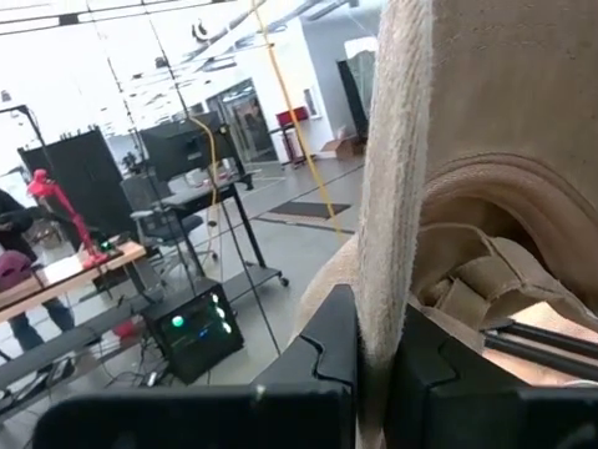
Please report the distance between the lens and the spot at (558,422). 0.03 m
Please report the distance between the lens and the spot at (226,145). 3.09 m
Please report the distance between the lens and the spot at (536,324). 0.77 m
Please report the distance between the lens and the spot at (221,137). 3.05 m
Please report the distance between the lens and the spot at (198,135). 2.93 m
Please report the distance between the lens and the spot at (5,292). 2.33 m
